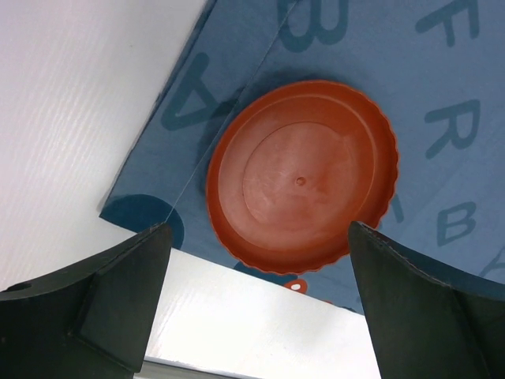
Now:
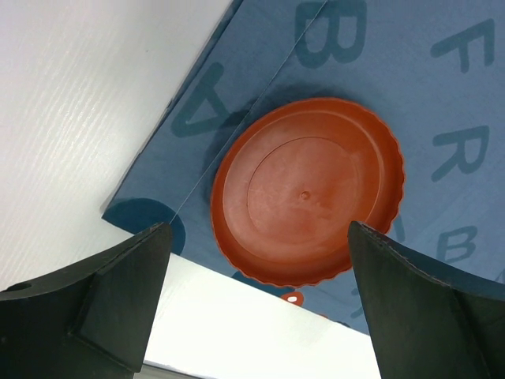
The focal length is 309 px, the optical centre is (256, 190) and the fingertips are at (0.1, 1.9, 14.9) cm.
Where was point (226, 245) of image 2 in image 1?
[225, 237]
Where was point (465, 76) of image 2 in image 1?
[451, 50]
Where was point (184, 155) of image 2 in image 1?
[176, 148]
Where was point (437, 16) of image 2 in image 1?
out of view
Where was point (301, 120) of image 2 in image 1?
[290, 105]
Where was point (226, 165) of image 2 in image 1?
[218, 156]
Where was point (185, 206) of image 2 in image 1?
[181, 200]
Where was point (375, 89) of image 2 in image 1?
[363, 69]
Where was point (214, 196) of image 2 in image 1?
[209, 188]
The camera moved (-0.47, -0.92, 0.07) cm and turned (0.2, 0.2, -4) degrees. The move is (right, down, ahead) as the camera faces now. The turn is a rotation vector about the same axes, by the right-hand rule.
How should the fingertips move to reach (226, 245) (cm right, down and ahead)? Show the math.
Match in image 1: (225, 237)
Lens distortion: small
Corrected for the turn = (225, 237) rotated by (-0.2, -0.2, 4) degrees = (221, 236)
Parallax in y = 236 - 245 = -9 px, too small to triangulate
Depth by eye ≈ 26.7 cm
Right of the camera = (x - centre x) · depth / focal length = (226 - 256) · 26.7 / 309 = -2.6 cm
Down from the camera = (y - centre y) · depth / focal length = (245 - 190) · 26.7 / 309 = 4.8 cm
From the fingertips = (right, down, depth) - fingertips = (-2.6, 4.8, 26.7) - (0.1, 1.9, 14.9) = (-2.7, 2.9, 11.8) cm
Would closing now pinch that exact spot? no
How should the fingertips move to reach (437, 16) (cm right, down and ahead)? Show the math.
Match in image 1: out of view, so can't triangulate
Depth by eye ≈ 23.7 cm
Right of the camera ≈ 14.1 cm
Down from the camera ≈ -13.5 cm
From the fingertips = (right, down, depth) - fingertips = (14.1, -13.5, 23.7) - (0.1, 1.9, 14.9) = (14.0, -15.4, 8.8) cm
Would closing now pinch that exact spot? no
